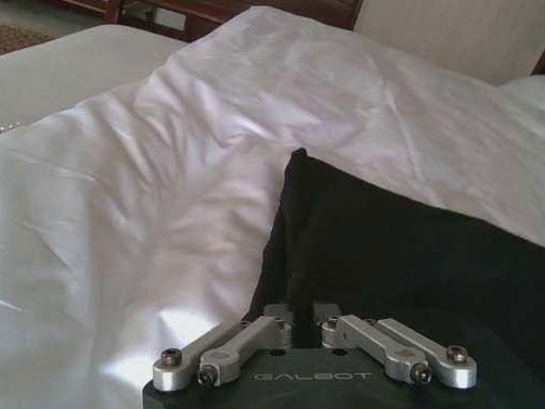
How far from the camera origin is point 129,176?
343 millimetres

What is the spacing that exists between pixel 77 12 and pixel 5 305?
351.2cm

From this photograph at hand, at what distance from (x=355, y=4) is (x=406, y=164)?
2.682 m

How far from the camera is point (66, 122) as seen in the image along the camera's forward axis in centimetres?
37.2

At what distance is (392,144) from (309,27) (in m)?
0.948

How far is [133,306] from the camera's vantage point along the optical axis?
25.2 centimetres

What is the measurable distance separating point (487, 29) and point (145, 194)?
3.691 m

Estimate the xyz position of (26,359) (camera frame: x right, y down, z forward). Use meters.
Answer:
(-0.110, 0.070, 0.191)

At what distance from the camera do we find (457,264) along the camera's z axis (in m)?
0.338

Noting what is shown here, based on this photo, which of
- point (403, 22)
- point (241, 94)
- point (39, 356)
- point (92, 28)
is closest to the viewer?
point (39, 356)

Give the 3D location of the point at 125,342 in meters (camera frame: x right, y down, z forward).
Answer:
(-0.079, 0.074, 0.228)

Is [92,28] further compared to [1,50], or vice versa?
[1,50]

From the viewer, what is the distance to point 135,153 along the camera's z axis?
1.215 feet

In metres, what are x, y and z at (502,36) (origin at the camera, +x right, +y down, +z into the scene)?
(1.786, -1.306, 3.317)

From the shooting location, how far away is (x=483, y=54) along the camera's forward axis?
338.4 centimetres

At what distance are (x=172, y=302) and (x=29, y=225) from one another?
9.2 centimetres

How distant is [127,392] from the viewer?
8.22 inches

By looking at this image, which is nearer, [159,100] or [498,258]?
[498,258]

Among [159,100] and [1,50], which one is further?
[1,50]

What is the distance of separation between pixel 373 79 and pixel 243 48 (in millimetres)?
283

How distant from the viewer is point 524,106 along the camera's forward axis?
47.00 inches

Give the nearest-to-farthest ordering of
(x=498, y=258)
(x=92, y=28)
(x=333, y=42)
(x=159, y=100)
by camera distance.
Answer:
1. (x=498, y=258)
2. (x=159, y=100)
3. (x=333, y=42)
4. (x=92, y=28)

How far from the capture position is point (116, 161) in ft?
1.136
